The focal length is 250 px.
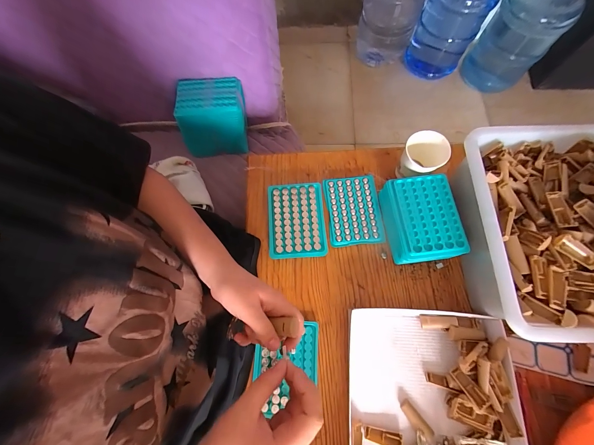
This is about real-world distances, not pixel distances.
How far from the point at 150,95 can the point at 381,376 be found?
695 mm

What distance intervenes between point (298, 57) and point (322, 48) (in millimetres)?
134

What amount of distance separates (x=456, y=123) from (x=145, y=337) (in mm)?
1698

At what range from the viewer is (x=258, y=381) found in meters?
0.247

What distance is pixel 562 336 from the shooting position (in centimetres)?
28.8

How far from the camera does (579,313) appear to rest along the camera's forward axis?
0.998 ft

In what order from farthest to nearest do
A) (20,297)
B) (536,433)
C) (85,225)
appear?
(536,433) > (85,225) > (20,297)

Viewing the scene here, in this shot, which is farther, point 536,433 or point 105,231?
point 536,433

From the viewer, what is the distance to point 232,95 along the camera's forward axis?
1.654ft

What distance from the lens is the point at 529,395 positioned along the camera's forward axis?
0.358 metres

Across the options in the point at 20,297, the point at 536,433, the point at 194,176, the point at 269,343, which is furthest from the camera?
the point at 194,176

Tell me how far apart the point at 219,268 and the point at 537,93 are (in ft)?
5.514

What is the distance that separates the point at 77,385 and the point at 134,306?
0.062 meters

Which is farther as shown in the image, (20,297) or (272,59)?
(272,59)

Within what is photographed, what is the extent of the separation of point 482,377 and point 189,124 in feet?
2.126

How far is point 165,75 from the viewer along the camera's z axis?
514mm

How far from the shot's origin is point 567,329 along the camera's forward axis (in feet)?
0.954

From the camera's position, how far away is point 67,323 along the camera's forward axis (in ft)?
0.603

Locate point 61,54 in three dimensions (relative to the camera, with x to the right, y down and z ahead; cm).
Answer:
(-44.2, -31.6, 47.4)

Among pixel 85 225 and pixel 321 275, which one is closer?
pixel 85 225

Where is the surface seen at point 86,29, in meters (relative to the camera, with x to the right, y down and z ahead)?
(-0.370, -0.340, 0.445)

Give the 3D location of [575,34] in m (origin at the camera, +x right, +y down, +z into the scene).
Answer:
(1.067, -0.719, 0.968)

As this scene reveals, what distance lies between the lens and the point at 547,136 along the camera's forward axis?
1.209ft
